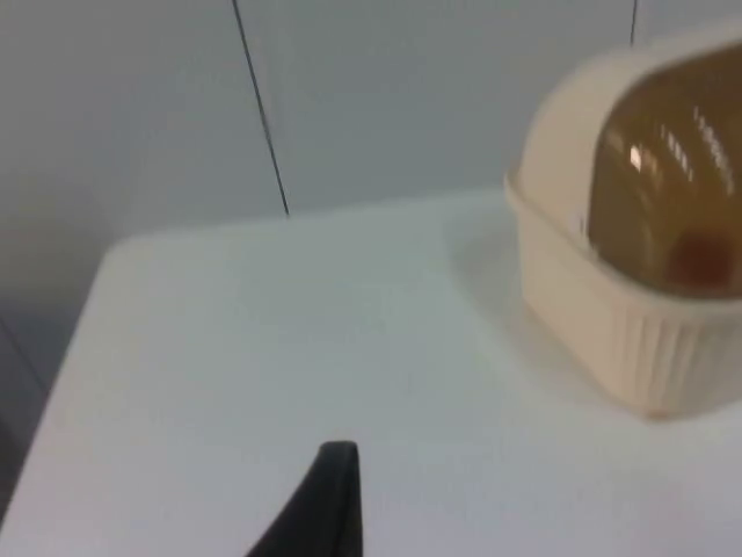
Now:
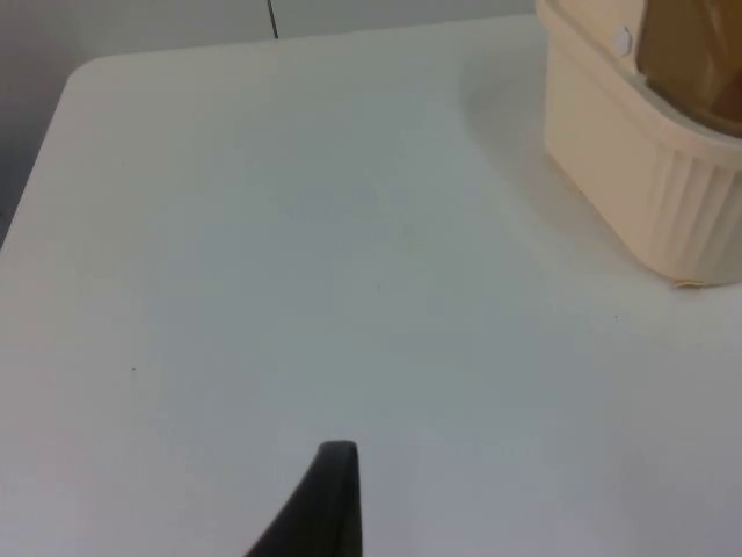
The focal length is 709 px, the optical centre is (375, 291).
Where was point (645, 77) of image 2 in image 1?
[596, 252]
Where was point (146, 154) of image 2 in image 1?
[178, 323]
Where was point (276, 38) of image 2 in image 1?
[286, 214]
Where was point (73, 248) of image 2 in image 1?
[118, 412]
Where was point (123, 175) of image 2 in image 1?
[159, 343]
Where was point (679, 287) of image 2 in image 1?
[651, 418]
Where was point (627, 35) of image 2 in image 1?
[579, 220]
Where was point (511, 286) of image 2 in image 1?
[505, 425]
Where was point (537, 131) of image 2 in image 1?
[517, 285]
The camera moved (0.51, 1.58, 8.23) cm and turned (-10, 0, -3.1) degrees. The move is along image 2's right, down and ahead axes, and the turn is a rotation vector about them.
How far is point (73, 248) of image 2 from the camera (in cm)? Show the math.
Match in image 1: (118, 412)
Lens distortion: small
Corrected for the turn = (118, 412) rotated by (10, 0, 3.1) degrees = (118, 273)
Parallax in x = 118 − 73 = 45 px
Pixels from centre = 118 − 375 = -257 px
Depth = (focal length × move right − pixels from centre × move ahead) / parallax = (709 × 0.51 − (-257) × 8.23) / 45 = (361.59 − (-2115.11)) / 45 = 2476.7 / 45 = 55.0 cm
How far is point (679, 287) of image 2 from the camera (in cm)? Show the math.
Match in image 1: (651, 418)
Lens distortion: small
Corrected for the turn = (651, 418) rotated by (10, 0, 3.1) degrees = (642, 307)
Parallax in x = 642 − 679 = -37 px
Pixels from centre = 642 − 375 = 267 px
Depth = (focal length × move right − pixels from centre × move ahead) / parallax = (709 × 0.51 − 267 × 8.23) / (-37) = (361.59 − 2197.41) / (-37) = -1835.82 / (-37) = 49.6 cm
